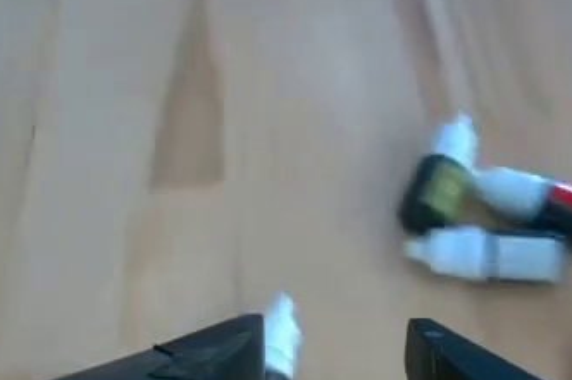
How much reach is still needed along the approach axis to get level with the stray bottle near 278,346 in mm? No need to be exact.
55 millimetres
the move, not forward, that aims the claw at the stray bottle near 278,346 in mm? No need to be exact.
left 15 millimetres, down 34 millimetres
